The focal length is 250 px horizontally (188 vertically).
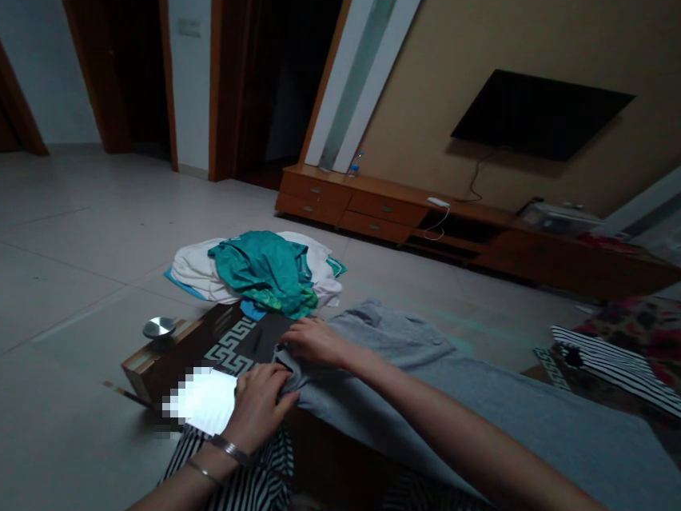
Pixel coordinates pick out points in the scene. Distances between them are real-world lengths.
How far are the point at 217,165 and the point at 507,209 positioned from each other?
8.203ft

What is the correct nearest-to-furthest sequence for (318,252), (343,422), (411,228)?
(343,422) → (318,252) → (411,228)

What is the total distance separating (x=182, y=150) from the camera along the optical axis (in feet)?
7.188

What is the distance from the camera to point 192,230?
1557mm

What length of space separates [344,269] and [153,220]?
148.9cm

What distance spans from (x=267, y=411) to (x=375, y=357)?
0.549 feet

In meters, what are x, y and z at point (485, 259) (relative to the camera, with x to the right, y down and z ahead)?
(0.997, 0.044, 1.926)

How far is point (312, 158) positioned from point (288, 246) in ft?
5.527

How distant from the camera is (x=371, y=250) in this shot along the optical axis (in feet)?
6.275

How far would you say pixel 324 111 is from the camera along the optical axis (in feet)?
5.800

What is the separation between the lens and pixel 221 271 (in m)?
0.522

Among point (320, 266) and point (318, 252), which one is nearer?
point (320, 266)

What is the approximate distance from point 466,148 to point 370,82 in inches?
33.63

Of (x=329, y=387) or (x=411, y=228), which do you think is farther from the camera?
(x=411, y=228)

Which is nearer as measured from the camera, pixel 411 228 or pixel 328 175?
pixel 411 228

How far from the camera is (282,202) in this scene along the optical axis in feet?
5.892

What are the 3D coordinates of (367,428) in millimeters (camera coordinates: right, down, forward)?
(37, 333, 365)

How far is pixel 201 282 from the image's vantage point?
0.523m

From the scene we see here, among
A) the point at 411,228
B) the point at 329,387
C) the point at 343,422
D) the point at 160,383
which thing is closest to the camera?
the point at 343,422

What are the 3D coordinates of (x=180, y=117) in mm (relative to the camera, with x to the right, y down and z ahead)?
(-1362, -1563, 1968)

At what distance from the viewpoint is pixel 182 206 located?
5.870 feet

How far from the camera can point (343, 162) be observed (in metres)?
1.961

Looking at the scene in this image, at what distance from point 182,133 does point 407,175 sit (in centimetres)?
203.9
